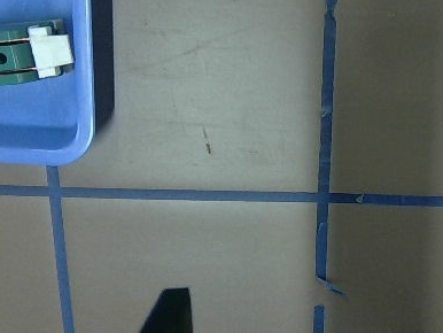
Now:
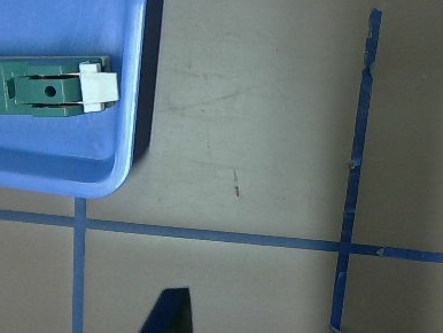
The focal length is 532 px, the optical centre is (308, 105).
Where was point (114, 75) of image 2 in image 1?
[65, 37]
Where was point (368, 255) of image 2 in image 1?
[348, 203]
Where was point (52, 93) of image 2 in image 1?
[3, 60]
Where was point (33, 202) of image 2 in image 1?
[5, 175]
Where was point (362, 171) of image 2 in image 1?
[333, 119]
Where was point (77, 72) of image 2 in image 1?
[27, 37]
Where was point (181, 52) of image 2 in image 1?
[136, 9]
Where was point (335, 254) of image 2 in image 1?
[314, 204]
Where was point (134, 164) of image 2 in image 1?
[100, 128]
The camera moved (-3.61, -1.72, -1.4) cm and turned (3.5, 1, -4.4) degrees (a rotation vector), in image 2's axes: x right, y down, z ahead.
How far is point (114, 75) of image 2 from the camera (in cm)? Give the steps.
Same point in image 1: (65, 37)
Lens distortion: small
Corrected for the turn = (65, 37) rotated by (-3.5, -1, 4.4) degrees = (60, 51)
Shift in x = 60 − 114 = -54 px
Pixels from centre = 60 − 308 = -248 px
Depth = (focal length × move right − pixels from centre × move ahead) ÷ shift = (532 × (-3.61) − (-248) × (-1.4)) ÷ (-54) = (-1920.52 − 347.2) ÷ (-54) = -2267.72 ÷ (-54) = 42.0 cm
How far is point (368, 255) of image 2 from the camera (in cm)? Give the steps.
Same point in image 1: (348, 203)
Lens distortion: small
Corrected for the turn = (348, 203) rotated by (-3.5, -1, 4.4) degrees = (330, 239)
Shift in x = 330 − 368 = -38 px
Pixels from centre = 330 − 308 = 22 px
Depth = (focal length × move right − pixels from centre × move ahead) ÷ shift = (532 × (-3.61) − 22 × (-1.4)) ÷ (-38) = (-1920.52 − (-30.8)) ÷ (-38) = -1889.72 ÷ (-38) = 49.7 cm
